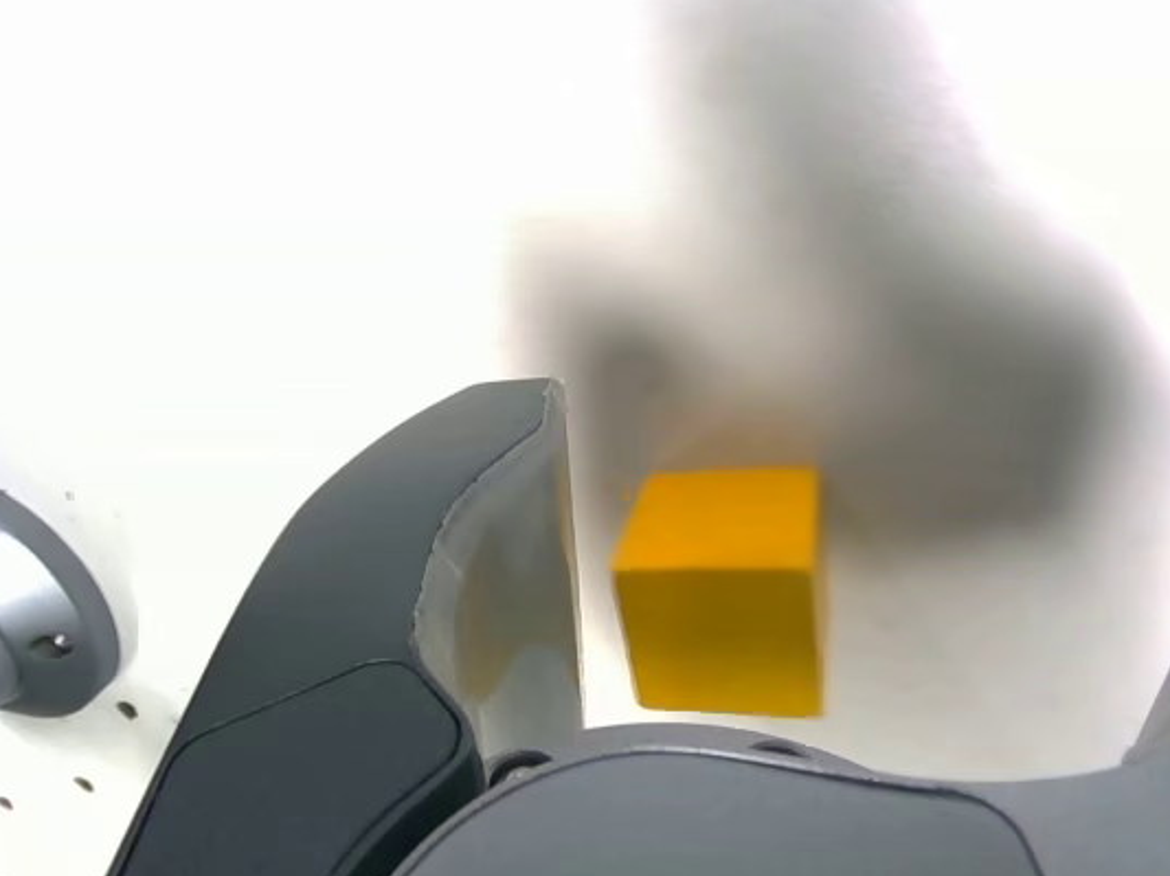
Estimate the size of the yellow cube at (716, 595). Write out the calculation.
Real size: about 5.4 cm
Endpoints: (715, 471), (718, 713)
Size in the image = sqrt((718 - 715)^2 + (713 - 471)^2) = 242 px
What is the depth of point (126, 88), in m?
0.200
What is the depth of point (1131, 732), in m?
0.205
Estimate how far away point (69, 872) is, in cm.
41.9
